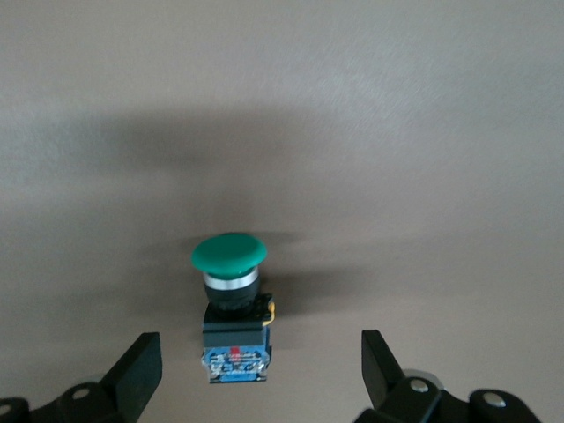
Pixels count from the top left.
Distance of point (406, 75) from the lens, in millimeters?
Looks like 171mm.
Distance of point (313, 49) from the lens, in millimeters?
Looks like 167mm.
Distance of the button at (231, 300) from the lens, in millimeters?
Looks like 175mm.
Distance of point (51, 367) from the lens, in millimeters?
Looks like 214mm.
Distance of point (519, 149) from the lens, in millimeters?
Looks like 182mm.
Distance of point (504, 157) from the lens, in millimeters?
Looks like 183mm.
